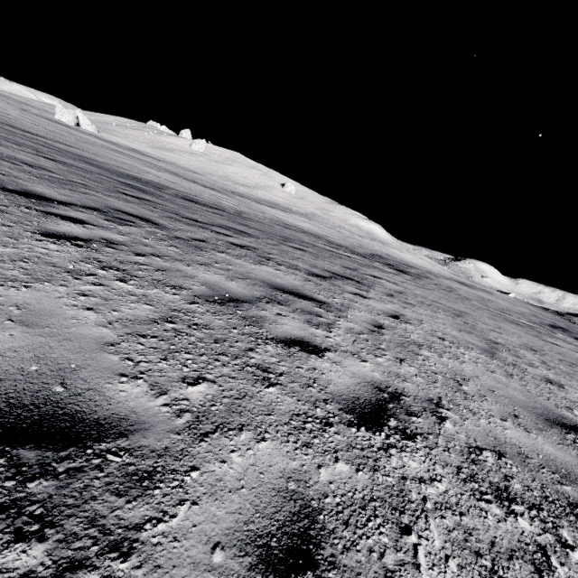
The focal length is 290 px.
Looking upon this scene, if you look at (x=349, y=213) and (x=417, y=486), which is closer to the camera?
(x=417, y=486)

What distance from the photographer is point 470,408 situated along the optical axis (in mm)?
3232

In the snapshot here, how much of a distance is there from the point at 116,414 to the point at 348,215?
78.5 metres

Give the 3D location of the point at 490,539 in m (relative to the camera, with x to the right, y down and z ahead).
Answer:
(1.16, 1.44, 1.67)

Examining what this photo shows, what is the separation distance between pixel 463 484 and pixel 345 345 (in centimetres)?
183

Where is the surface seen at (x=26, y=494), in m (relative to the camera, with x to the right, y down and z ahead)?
(-0.99, 0.77, 1.09)

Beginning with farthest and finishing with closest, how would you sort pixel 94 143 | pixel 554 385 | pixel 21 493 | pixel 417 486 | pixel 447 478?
1. pixel 94 143
2. pixel 554 385
3. pixel 447 478
4. pixel 417 486
5. pixel 21 493

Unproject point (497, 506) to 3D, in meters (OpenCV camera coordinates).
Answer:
(1.40, 1.46, 1.94)

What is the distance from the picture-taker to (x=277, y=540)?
1253 mm

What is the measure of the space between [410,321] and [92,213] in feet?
21.8

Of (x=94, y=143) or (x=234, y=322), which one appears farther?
(x=94, y=143)

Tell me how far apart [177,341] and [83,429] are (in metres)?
1.03

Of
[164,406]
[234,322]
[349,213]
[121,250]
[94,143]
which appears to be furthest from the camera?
[349,213]

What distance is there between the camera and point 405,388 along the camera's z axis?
310 cm

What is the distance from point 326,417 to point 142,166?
28.5 meters

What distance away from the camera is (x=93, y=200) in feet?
20.4

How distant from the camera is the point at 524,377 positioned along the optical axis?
530 centimetres

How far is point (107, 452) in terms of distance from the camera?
1.34 metres

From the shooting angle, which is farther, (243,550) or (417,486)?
(417,486)

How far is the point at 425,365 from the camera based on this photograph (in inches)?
159

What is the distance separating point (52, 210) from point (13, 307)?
3302 mm

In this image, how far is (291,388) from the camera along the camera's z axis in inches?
92.6

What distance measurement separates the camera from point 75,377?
1.67m
